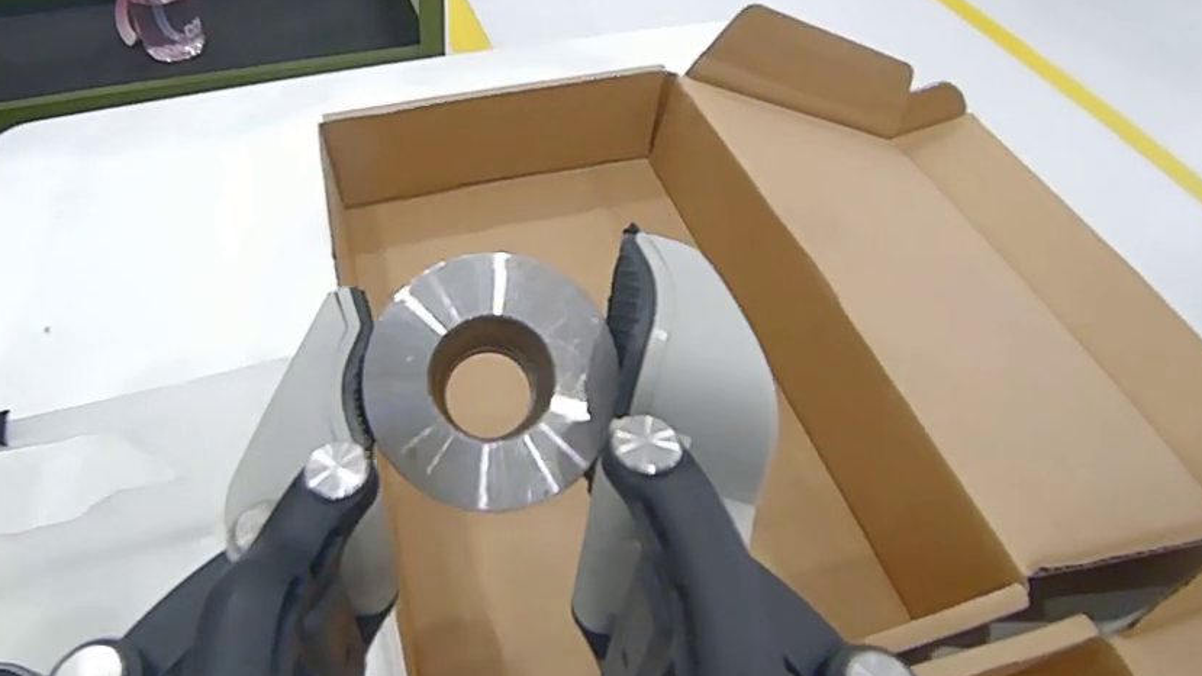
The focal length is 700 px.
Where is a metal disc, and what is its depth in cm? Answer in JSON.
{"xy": [425, 454], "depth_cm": 10.6}
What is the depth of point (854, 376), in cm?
30.1
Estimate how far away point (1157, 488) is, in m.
0.313
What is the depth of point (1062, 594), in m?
0.226
